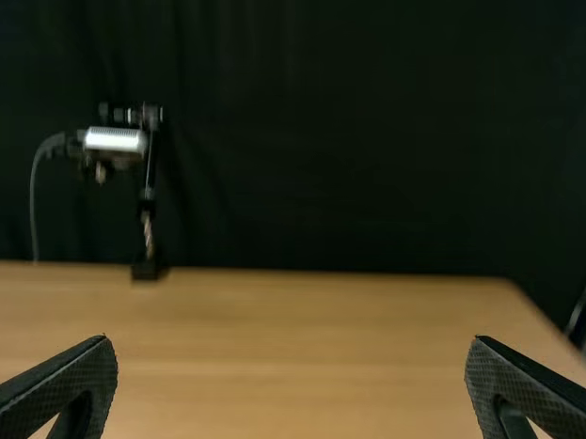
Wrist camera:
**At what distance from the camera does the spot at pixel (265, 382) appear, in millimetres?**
Around 478 mm.

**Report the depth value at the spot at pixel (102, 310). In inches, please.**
Around 22.9 in.

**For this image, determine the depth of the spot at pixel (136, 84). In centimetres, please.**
Around 68.8 cm.

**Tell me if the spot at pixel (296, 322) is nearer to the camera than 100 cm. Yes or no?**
Yes.

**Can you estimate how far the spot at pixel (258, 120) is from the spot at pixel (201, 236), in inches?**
Around 11.1 in.

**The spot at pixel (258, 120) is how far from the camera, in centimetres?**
Around 70.2 cm.

